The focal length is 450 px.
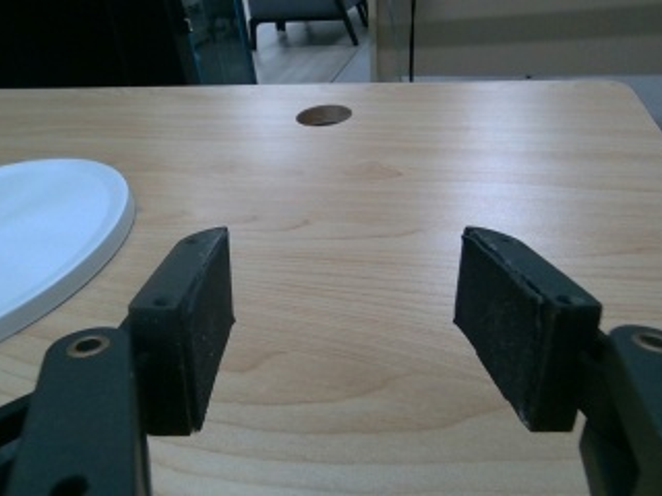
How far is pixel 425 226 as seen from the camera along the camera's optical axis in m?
0.253

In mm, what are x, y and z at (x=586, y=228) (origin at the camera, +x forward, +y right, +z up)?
(240, 135, 10)

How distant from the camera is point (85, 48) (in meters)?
1.330

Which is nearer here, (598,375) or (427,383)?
(598,375)

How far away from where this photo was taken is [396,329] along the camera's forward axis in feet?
0.641

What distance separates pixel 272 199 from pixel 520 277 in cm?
22.7

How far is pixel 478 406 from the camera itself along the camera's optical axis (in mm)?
164

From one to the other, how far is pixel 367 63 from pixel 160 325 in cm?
296.2

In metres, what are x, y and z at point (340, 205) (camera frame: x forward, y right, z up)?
(0.278, 0.006, 0.026)

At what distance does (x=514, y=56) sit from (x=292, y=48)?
226.1 centimetres

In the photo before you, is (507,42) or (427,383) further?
(507,42)

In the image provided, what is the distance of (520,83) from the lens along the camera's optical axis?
1.358 ft

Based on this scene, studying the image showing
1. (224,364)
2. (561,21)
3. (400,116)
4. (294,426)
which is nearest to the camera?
(294,426)

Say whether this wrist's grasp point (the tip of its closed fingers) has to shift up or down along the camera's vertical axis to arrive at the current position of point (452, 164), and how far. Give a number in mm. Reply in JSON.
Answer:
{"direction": "up", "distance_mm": 63}

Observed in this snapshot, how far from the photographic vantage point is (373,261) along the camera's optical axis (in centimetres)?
23.4

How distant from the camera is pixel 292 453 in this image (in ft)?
0.509

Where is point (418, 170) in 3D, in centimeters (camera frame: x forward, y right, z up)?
(30.3, 5.9, 5.2)

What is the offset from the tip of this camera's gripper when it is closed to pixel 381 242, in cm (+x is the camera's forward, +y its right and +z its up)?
(13.2, 2.1, 0.9)

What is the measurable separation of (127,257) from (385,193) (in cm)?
16.0

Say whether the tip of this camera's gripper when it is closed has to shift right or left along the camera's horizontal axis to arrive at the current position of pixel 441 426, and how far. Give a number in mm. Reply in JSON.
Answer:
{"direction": "right", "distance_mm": 33}

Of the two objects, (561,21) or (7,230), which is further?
(561,21)

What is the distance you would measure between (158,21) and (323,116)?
4.131 feet

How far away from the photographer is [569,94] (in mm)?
385

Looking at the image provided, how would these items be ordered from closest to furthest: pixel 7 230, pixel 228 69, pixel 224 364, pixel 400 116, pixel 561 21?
pixel 224 364 → pixel 7 230 → pixel 400 116 → pixel 561 21 → pixel 228 69

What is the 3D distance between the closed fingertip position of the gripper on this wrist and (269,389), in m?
0.086

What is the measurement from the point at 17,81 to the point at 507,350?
164.2cm

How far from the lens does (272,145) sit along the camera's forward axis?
35.7 cm
